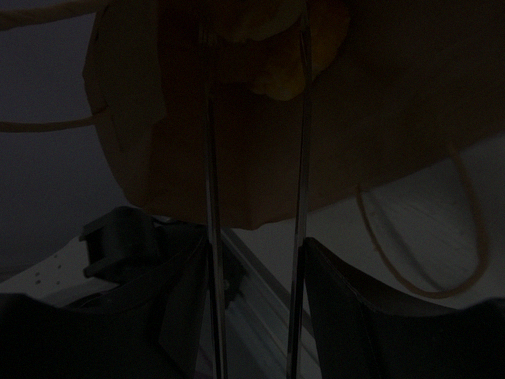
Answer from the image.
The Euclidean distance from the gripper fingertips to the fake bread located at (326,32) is 209 mm.
